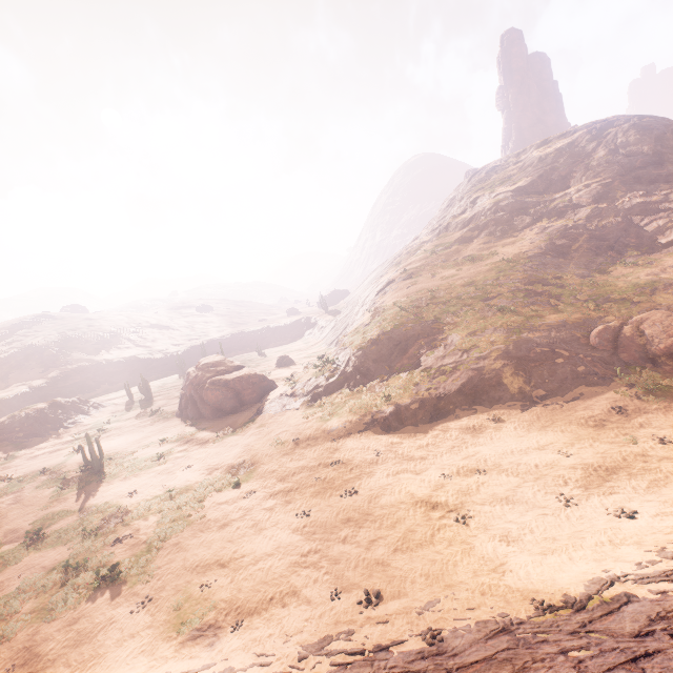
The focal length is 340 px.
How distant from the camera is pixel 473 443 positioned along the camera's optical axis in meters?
16.8

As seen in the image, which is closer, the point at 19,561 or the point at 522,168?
the point at 19,561

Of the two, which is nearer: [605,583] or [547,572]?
[605,583]

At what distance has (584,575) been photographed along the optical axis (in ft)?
28.1

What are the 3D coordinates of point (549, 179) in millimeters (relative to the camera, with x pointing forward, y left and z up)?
(45094, -28536, 21067)

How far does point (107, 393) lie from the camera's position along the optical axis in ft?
197

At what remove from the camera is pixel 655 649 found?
5.31 meters

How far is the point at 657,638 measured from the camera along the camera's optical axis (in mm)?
5652

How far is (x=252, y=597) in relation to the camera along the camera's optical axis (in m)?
10.8

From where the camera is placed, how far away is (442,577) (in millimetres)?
9906

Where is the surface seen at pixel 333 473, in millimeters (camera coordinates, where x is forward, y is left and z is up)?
(16766, 131, -6837)

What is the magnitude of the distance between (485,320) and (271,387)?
1907cm

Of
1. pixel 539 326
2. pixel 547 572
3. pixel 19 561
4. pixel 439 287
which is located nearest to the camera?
pixel 547 572

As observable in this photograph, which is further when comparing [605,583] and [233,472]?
[233,472]

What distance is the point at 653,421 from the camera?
15148 millimetres

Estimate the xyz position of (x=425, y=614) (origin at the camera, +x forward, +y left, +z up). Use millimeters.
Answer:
(8570, -2263, -7084)

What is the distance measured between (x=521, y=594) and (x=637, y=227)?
3830 cm

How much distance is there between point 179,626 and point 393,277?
36.4 m

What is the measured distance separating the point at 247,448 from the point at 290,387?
6.84 m

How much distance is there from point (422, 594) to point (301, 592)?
3777 mm

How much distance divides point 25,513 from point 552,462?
1140 inches

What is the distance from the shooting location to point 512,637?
698cm

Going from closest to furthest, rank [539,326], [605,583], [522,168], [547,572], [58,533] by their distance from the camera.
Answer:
1. [605,583]
2. [547,572]
3. [58,533]
4. [539,326]
5. [522,168]
